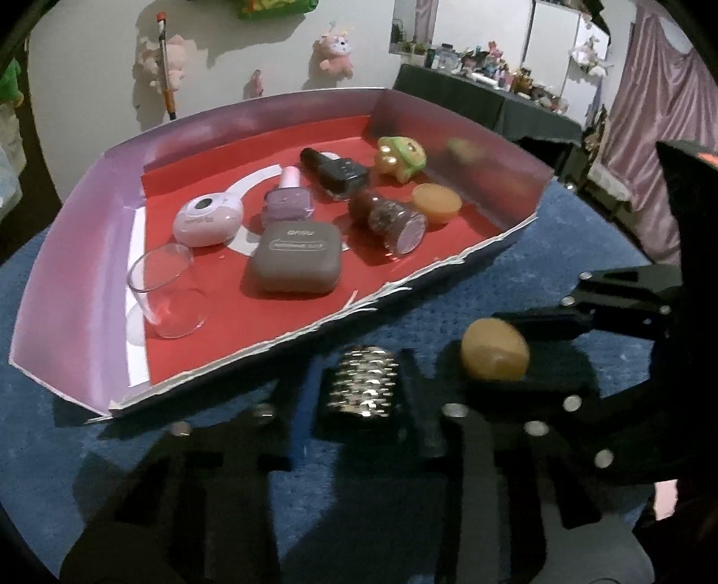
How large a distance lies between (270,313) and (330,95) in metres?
0.24

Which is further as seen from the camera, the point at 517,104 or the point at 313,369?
the point at 517,104

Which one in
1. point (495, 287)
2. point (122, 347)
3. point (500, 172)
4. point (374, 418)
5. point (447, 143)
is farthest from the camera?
point (447, 143)

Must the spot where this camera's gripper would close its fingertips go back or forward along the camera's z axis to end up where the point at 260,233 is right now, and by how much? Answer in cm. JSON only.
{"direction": "forward", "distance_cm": 5.1}

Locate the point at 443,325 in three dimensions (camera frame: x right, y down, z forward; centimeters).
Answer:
(4.7, 2.1, 14.4)

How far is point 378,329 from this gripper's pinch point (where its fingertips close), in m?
0.02

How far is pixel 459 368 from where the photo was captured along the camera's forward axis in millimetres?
128

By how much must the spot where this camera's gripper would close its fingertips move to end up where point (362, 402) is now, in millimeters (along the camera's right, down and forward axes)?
(2, 8, -34)

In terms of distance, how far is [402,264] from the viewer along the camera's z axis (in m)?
0.17

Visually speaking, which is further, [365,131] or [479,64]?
[479,64]

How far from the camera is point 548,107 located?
1114 millimetres

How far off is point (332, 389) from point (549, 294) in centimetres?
16.4

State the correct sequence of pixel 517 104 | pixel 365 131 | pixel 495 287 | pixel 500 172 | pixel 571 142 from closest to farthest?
pixel 495 287, pixel 500 172, pixel 365 131, pixel 517 104, pixel 571 142

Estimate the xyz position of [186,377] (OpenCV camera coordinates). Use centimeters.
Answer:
(-5.6, 3.0, 7.5)

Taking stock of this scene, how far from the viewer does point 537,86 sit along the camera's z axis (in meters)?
1.16

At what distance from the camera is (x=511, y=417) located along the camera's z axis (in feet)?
0.29

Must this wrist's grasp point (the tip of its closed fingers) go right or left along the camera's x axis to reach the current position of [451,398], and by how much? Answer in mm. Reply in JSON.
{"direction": "right", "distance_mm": 33}

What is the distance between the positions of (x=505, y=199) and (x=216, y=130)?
0.882 feet

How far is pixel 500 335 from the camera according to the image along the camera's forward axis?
119mm

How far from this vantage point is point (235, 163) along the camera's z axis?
0.23m

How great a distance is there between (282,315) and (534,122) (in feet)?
4.83

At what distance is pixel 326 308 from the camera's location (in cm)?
14.4

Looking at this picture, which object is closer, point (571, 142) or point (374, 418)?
point (374, 418)

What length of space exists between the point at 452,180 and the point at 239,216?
194mm

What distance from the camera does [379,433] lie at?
10.6 centimetres

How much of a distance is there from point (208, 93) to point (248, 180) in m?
1.07

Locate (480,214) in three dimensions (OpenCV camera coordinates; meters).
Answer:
(0.106, -0.061, 0.213)
